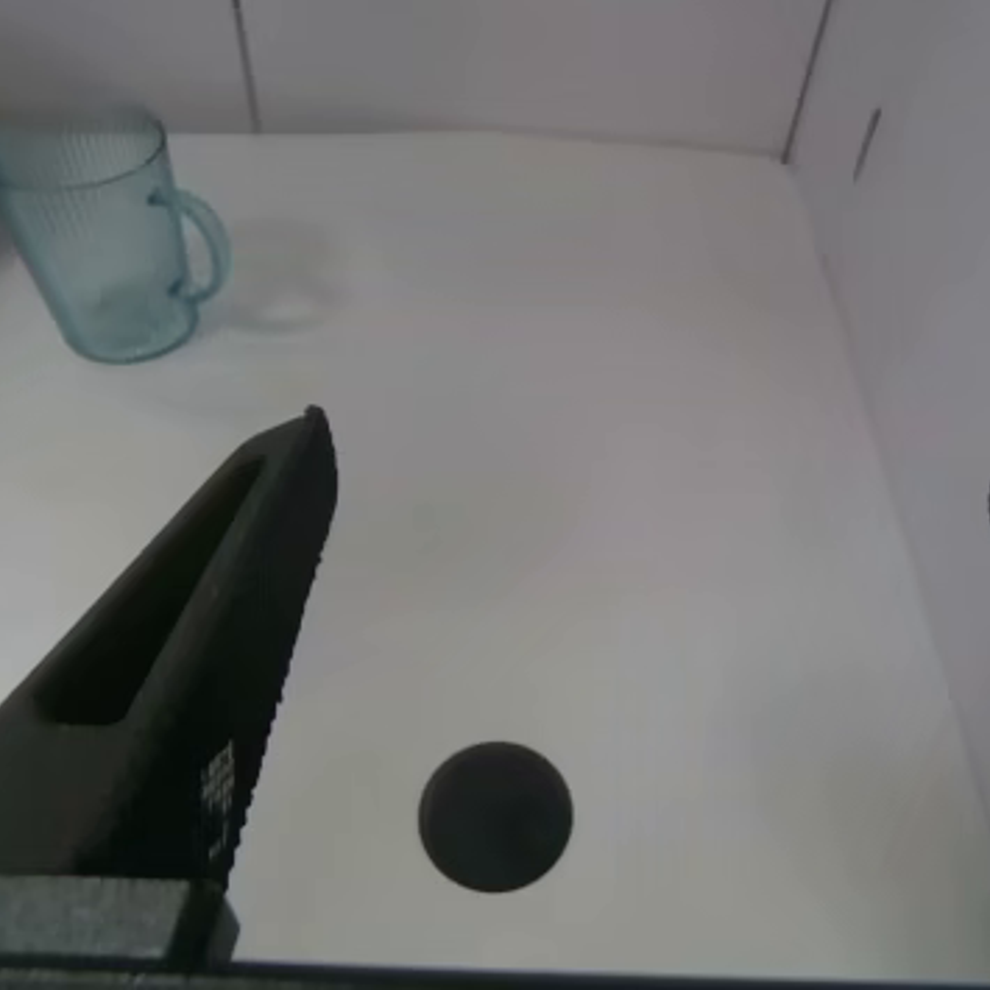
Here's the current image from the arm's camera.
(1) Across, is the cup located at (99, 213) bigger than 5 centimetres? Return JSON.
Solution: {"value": true}
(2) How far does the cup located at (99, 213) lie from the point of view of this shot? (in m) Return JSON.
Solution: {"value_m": 0.409}
